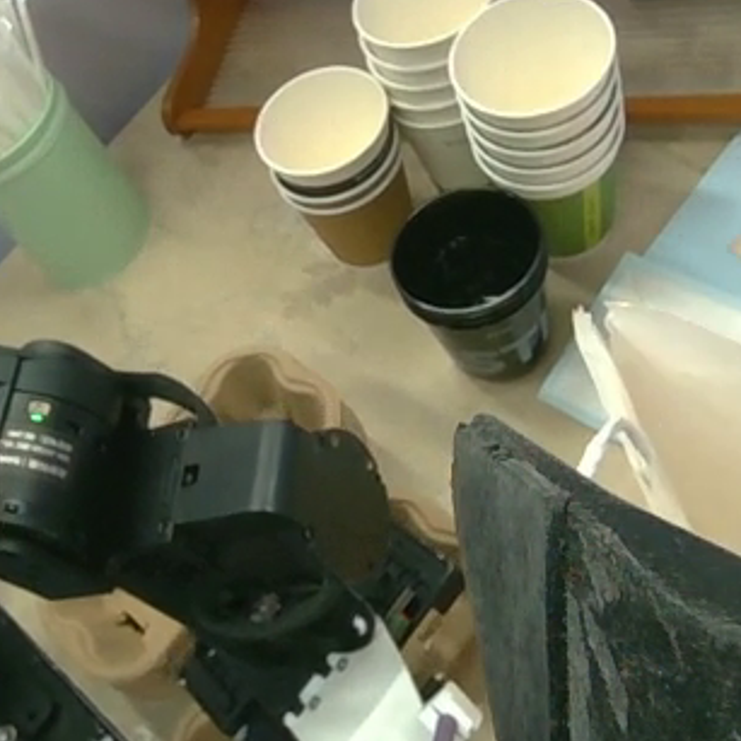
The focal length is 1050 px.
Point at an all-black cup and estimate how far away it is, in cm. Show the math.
Pixel: (467, 249)
Opposite edges: (466, 191), (471, 374)
Span in the image = sqrt((471 - 466)^2 + (374 - 191)^2) = 183 px
Real span ≈ 11.1 cm
Depth = focal length * real span / span in the image = 1050 * 11.1 / 183 = 63.7 cm
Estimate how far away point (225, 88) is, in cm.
92.2
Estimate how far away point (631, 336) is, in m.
0.367
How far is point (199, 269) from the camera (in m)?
0.827
